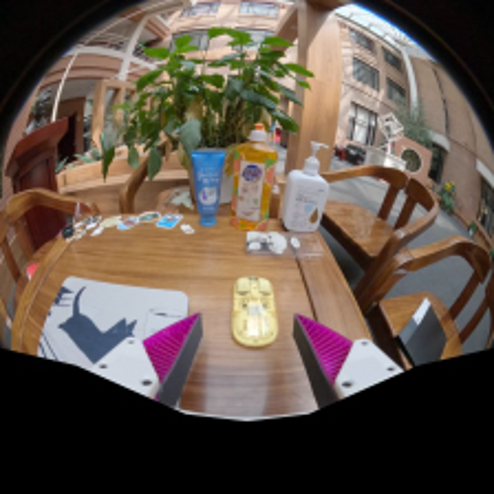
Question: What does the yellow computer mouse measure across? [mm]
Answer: 51

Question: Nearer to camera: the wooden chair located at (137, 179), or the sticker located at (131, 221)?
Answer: sticker

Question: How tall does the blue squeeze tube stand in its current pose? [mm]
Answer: 153

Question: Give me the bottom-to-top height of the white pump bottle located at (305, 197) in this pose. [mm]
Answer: 150

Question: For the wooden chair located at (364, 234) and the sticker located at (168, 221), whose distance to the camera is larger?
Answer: wooden chair

